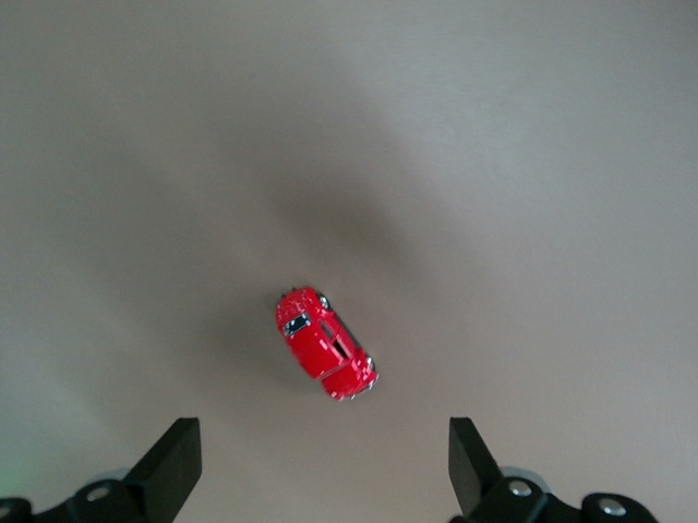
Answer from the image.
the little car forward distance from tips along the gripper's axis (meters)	0.156
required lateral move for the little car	left
